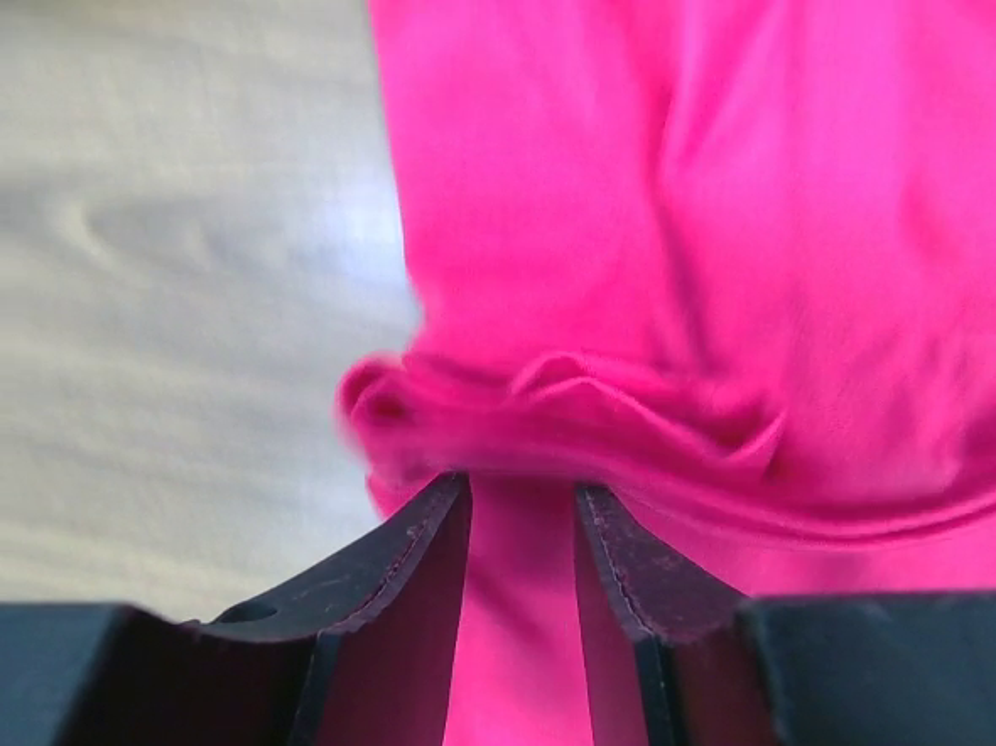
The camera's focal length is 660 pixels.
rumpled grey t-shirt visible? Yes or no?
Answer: No.
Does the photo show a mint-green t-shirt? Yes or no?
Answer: No.
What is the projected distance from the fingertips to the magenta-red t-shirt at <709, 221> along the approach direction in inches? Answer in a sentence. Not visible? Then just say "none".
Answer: The magenta-red t-shirt at <709, 221> is 1.9 inches ahead.
